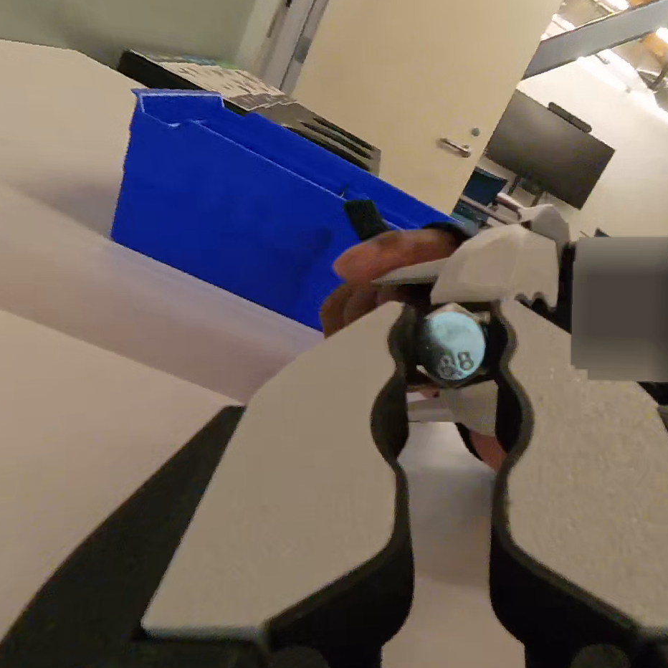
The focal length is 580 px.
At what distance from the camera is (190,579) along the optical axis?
0.236 ft

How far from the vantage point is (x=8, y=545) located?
0.663ft

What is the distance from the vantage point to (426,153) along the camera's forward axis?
9.152ft

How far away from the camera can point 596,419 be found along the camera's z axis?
8.6 cm

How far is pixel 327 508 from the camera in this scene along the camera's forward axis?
7.8 cm

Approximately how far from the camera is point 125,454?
0.844 ft
